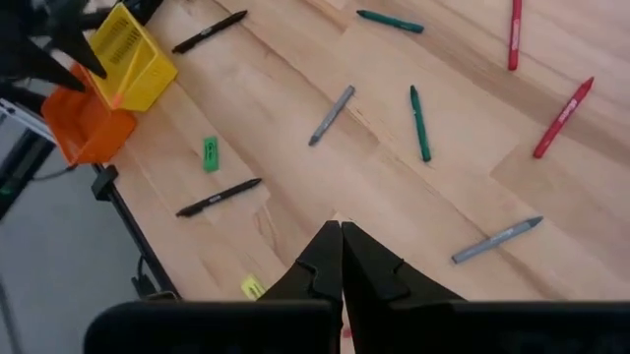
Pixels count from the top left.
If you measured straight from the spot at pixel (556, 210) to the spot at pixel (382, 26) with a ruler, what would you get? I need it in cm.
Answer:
About 27.5 centimeters.
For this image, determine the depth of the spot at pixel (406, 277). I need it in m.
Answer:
About 0.067 meters.
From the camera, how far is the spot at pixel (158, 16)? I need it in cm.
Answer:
About 55.2 centimeters.
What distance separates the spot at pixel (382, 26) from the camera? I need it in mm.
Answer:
About 387 millimeters.
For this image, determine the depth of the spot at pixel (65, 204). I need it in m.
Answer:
About 1.871 meters.
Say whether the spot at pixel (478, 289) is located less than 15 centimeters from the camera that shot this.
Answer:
No.
